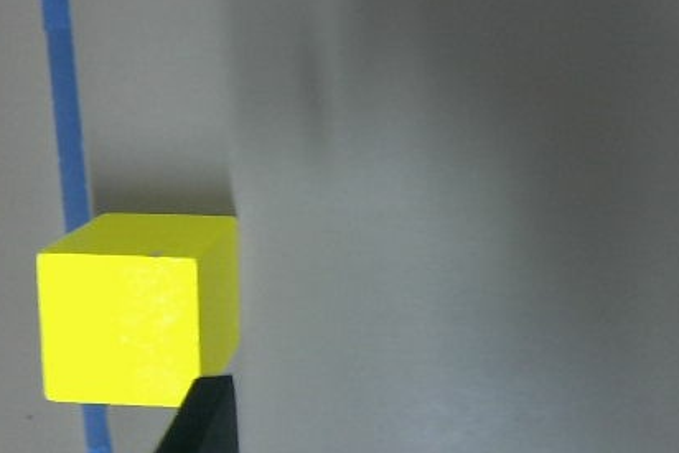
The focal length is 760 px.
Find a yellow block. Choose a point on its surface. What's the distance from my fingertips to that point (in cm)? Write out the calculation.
Where the fingertips would meet: at (464, 389), depth ~ 16.0 cm
Yellow block: at (139, 289), depth ~ 23.8 cm
Ahead = object depth - fingertip depth = 23.8 - 16.0 = 7.8 cm
Right of the fingertips ~ -9.5 cm
Down from the fingertips ~ -0.3 cm
Distance = sqrt(ahead**2 + right**2 + down**2) = sqrt(7.8**2 + (-9.5)**2 + (-0.3)**2) = 12.3 cm
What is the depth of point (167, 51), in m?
0.278
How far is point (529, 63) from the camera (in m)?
0.272
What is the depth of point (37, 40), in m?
0.280
